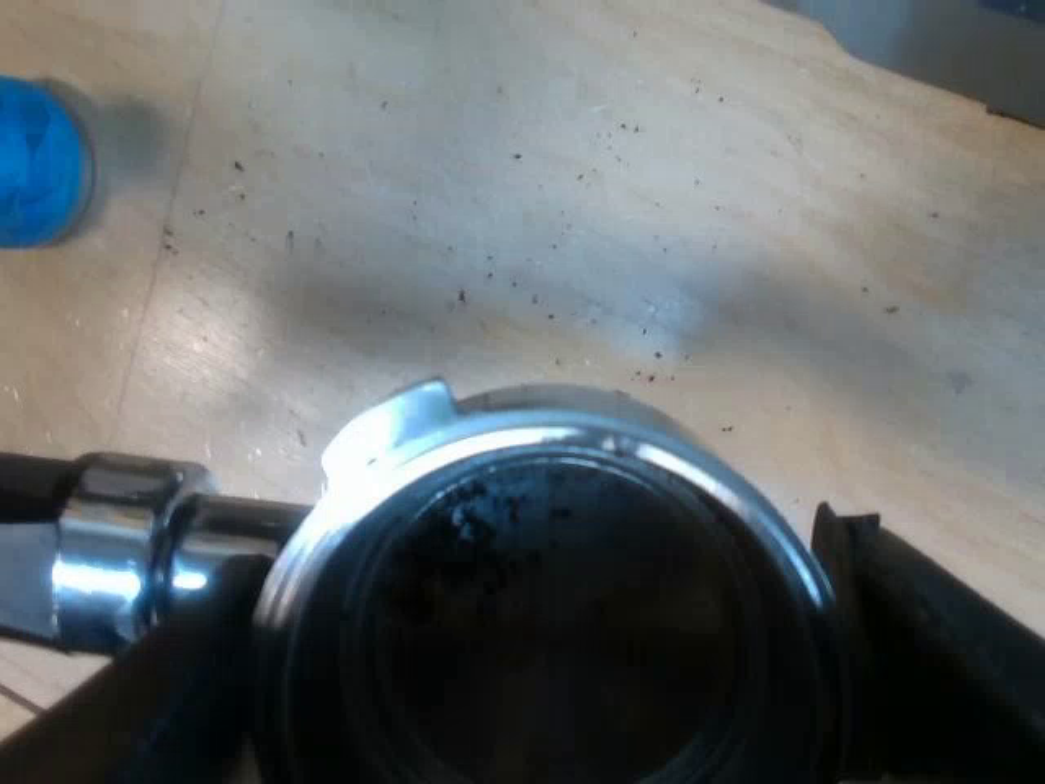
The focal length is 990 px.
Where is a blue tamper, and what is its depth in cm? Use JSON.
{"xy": [33, 155], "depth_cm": 29.1}
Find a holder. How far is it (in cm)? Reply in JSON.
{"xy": [572, 417], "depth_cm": 10.3}
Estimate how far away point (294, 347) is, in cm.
29.2
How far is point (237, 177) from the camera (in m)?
0.292
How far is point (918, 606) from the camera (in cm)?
8.9
